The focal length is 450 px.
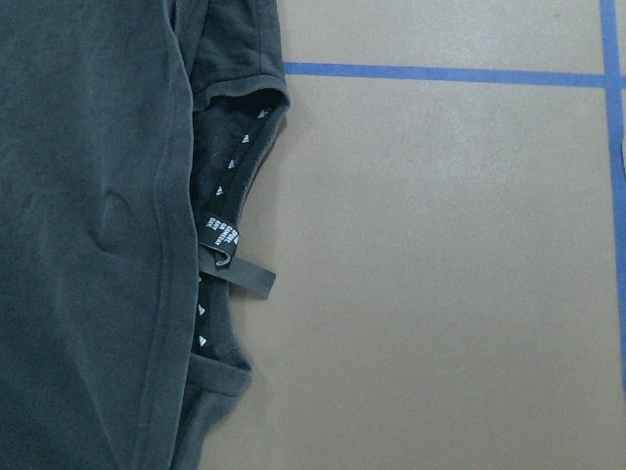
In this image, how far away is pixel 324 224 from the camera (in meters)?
0.29

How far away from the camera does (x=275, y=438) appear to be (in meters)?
0.26

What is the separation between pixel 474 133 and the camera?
11.68 inches

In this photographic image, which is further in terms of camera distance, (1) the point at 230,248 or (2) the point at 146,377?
(1) the point at 230,248

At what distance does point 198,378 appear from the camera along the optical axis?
257 millimetres

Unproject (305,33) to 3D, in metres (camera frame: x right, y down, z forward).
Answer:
(-0.006, -0.146, 0.331)

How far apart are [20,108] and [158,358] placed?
0.715 feet

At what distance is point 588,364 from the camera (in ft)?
0.82

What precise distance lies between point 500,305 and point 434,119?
127 mm

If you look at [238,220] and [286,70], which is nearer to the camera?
[238,220]

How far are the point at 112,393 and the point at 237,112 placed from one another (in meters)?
0.19

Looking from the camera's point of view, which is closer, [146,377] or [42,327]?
[146,377]

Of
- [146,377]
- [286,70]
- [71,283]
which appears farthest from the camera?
[286,70]

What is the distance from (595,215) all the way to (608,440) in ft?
0.41

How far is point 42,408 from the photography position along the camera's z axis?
263mm

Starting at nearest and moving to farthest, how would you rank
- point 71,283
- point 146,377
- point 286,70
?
point 146,377
point 71,283
point 286,70

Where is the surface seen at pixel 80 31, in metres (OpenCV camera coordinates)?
(-0.177, -0.153, 0.341)

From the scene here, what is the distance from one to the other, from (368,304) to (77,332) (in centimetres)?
17.4

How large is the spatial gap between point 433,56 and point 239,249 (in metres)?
0.19

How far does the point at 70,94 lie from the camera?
32.2 centimetres

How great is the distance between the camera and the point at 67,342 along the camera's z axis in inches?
10.63

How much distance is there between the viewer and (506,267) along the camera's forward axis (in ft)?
0.89

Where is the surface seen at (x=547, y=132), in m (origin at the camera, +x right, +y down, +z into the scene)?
(0.151, -0.065, 0.292)
